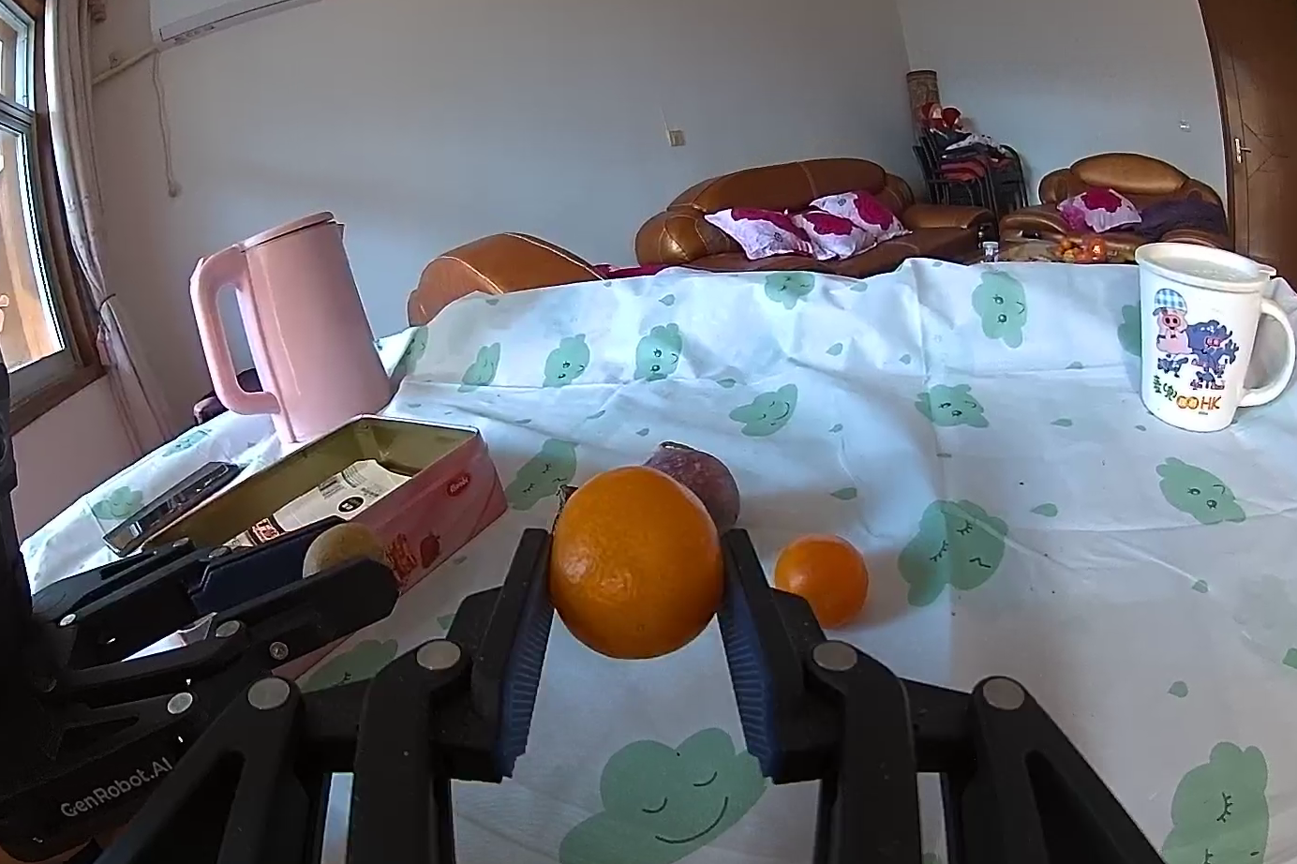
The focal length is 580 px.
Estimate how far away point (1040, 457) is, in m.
0.25
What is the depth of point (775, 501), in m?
0.28
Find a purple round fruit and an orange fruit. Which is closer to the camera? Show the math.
Purple round fruit: pixel (719, 489), depth ~ 23.6 cm
Orange fruit: pixel (635, 553), depth ~ 10.0 cm
Compare the depths: 10.0 < 23.6
Closer: orange fruit
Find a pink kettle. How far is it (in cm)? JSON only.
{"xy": [307, 333], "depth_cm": 50.2}
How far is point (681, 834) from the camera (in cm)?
12.8
